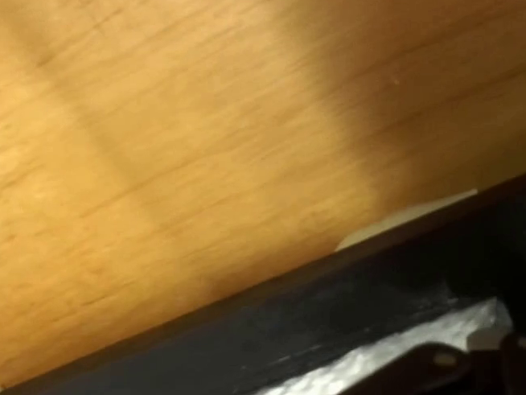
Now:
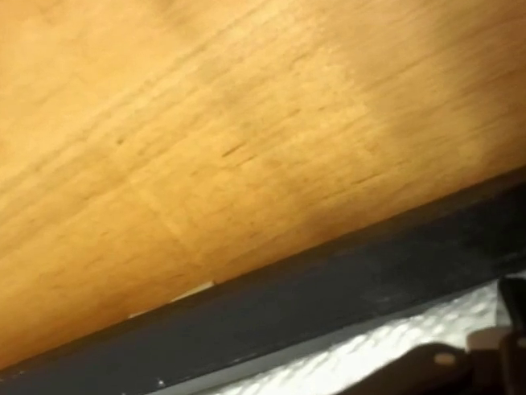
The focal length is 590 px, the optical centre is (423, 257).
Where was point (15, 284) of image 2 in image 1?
out of view
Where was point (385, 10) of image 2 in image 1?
[89, 142]
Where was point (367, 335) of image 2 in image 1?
out of view
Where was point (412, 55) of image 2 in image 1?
[123, 184]
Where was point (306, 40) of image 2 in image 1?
[12, 169]
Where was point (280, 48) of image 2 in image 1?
out of view
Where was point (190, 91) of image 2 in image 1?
out of view
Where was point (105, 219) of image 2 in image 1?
out of view
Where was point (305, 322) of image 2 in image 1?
out of view
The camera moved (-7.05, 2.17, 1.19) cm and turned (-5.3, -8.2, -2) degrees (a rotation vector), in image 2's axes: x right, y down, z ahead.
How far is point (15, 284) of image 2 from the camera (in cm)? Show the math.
Same point in image 1: out of view, so can't triangulate
Depth ~ 28.7 cm
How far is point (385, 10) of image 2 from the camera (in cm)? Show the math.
Same point in image 1: (89, 142)
Lens distortion: small
Without the rotation = (89, 142) rotated by (5.3, 8.2, 2) degrees = (192, 84)
Disparity in x = 192 - 385 = -193 px
Pixels from centre = 192 - 423 = -231 px
Depth = (focal length * move right - pixels from centre * move ahead) / disparity = (590 * (-7.05) - (-231) * 1.19) / (-193) = (-4159.5 - (-274.89)) / (-193) = -3884.61 / (-193) = 20.1 cm
